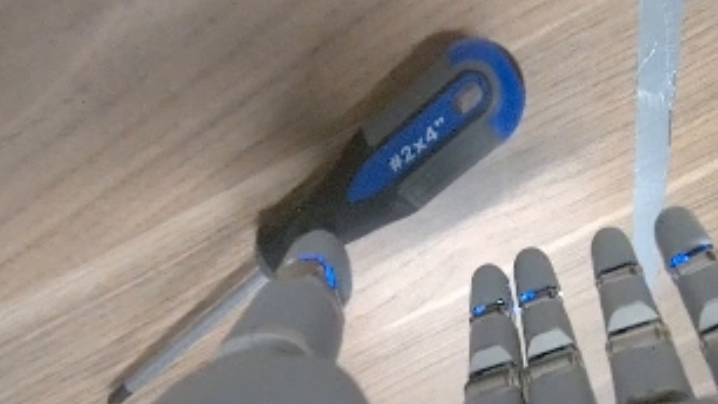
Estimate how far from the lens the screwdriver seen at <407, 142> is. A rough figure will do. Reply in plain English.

7 inches.

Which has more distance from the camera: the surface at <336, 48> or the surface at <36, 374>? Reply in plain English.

That would be the surface at <36, 374>.

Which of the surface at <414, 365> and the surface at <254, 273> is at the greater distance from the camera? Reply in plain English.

The surface at <414, 365>, I'd say.

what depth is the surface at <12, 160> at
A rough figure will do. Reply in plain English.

The surface at <12, 160> sits about 7 inches away.

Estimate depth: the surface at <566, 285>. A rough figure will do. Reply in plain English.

Looks like 11 inches.

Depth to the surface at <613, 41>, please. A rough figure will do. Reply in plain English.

Its depth is about 8 inches.

